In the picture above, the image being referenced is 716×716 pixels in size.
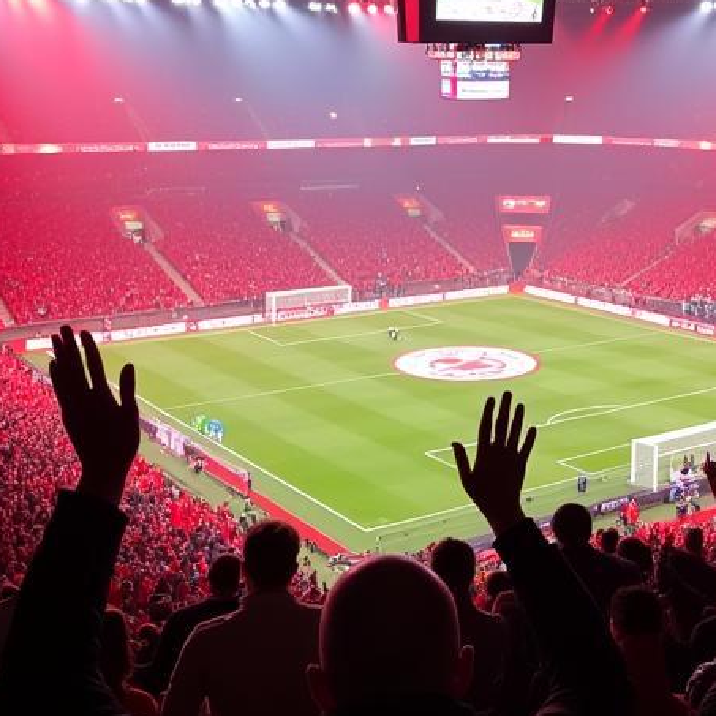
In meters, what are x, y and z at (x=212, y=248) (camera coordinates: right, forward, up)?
(-6.78, 53.11, 5.18)

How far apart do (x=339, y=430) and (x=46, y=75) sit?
96.9ft

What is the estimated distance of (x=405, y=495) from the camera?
27.3 meters

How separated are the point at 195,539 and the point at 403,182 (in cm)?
4407

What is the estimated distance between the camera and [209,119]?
190 ft

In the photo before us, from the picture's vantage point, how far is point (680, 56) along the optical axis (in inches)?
2348

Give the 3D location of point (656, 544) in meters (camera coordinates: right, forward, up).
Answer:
(5.24, 19.34, -3.27)

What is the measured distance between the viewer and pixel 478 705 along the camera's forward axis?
6.31 meters

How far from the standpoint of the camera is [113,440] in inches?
93.9

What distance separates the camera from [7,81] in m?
51.8

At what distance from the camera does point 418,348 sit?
140 ft

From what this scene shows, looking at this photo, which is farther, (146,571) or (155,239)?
(155,239)

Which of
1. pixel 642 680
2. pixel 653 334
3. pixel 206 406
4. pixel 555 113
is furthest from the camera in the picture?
pixel 555 113

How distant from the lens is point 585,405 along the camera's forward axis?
3422 cm

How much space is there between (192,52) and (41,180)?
11.1 meters

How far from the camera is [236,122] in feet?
192

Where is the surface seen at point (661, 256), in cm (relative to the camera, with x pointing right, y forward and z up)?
(1482, 5311, 494)

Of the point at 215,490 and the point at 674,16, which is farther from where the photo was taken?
the point at 674,16

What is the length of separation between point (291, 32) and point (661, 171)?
21.9 metres

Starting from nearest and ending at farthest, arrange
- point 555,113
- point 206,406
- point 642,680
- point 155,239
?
point 642,680
point 206,406
point 155,239
point 555,113

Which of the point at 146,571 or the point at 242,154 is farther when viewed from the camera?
the point at 242,154

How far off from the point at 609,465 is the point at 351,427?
7.77 metres

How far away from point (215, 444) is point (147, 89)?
3102 centimetres
